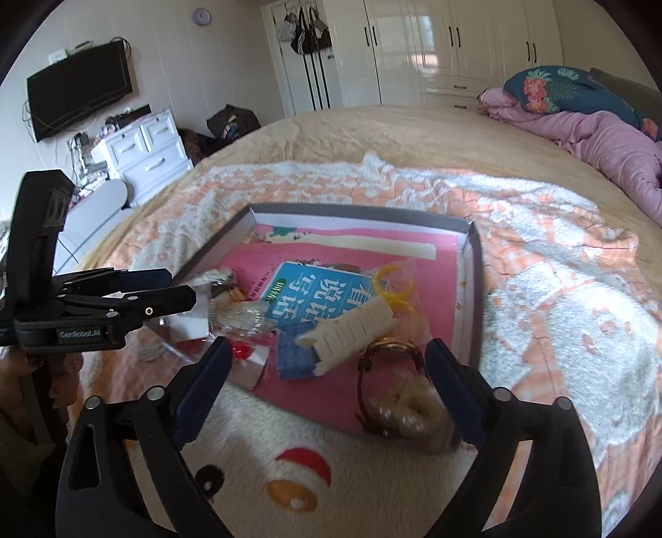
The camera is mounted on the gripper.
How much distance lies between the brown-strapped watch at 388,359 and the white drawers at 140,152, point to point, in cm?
I'd say 166.5 centimeters.
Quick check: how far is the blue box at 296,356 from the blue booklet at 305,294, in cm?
Around 8.2 centimeters, point to point.
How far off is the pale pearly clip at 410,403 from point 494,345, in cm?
They're about 9.3 centimeters apart.
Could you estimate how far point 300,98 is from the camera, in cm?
Looks like 278.9 centimeters.
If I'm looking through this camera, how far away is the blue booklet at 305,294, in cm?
Roughly 24.8 centimeters from the viewpoint.
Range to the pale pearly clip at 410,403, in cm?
13.0 centimeters, roughly.
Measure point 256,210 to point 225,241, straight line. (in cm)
Roughly 6.7 centimeters in a straight line.
